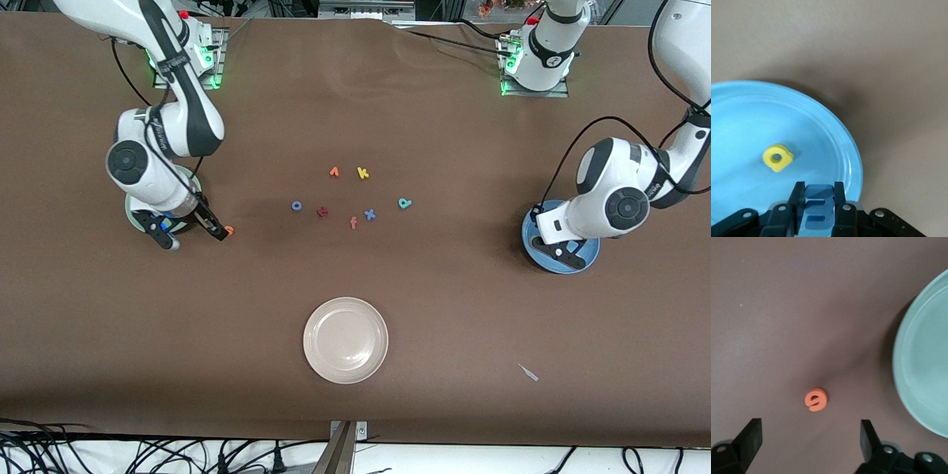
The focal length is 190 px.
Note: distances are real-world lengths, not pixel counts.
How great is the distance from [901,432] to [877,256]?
0.208m

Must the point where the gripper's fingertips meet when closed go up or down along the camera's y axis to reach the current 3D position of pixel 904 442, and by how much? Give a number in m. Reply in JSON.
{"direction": "down", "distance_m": 0.050}

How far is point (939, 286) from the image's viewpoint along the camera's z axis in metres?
0.193

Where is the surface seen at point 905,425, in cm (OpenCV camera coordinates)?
(9.5, 8.8, 23.9)

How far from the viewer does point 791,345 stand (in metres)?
0.216

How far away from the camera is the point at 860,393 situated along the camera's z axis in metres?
0.229

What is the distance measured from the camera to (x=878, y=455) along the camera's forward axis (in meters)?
0.103

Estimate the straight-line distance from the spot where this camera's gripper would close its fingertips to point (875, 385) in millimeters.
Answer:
97

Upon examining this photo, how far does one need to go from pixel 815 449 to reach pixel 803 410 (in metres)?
0.056

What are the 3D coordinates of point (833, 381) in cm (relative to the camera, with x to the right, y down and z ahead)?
(0.5, 3.0, 22.5)

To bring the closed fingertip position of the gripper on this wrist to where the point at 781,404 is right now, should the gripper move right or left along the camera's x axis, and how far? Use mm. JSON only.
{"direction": "left", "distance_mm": 43}

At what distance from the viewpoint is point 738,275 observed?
20.0 centimetres

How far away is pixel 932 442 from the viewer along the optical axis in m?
0.245

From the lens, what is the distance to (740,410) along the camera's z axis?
231 mm

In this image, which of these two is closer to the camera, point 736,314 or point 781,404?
point 736,314

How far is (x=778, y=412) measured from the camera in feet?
0.764

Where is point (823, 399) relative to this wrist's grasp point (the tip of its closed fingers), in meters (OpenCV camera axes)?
(0.008, -0.009, 0.060)

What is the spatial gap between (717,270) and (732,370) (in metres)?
0.110

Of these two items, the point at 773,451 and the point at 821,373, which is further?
the point at 773,451

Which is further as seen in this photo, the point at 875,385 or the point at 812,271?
the point at 875,385

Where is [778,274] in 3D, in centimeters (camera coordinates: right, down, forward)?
(-5.4, -8.5, 20.0)

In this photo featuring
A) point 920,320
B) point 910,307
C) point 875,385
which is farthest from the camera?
point 875,385

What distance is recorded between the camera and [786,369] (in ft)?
0.727

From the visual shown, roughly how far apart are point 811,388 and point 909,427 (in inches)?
5.19

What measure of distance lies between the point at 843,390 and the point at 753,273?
16.4 centimetres

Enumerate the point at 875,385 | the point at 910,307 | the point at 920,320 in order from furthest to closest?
the point at 875,385 > the point at 920,320 > the point at 910,307

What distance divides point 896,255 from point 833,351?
0.393 feet
